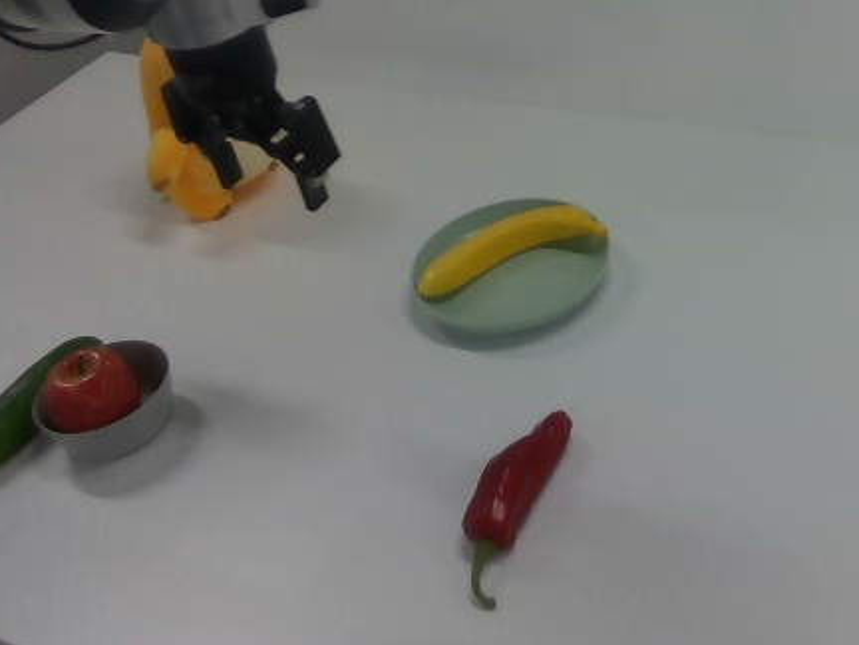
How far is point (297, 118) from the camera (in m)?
0.913
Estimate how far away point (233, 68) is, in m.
0.894
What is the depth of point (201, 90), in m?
0.901
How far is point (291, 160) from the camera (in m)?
0.946
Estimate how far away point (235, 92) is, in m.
0.905
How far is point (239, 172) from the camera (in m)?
1.029
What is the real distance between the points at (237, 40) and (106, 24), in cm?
14.0
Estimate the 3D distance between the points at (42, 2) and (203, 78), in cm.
15.9
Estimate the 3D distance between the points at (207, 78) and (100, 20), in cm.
14.0
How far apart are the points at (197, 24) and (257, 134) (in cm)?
11.0
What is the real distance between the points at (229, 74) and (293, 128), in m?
0.061
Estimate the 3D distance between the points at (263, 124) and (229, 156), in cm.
9.7
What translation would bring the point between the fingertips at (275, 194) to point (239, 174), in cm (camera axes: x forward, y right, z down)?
2.1, -3.6, -1.7
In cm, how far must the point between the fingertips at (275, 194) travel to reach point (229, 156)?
5.1
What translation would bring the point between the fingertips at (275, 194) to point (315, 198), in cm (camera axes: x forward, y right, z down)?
-3.7, 4.2, 0.3
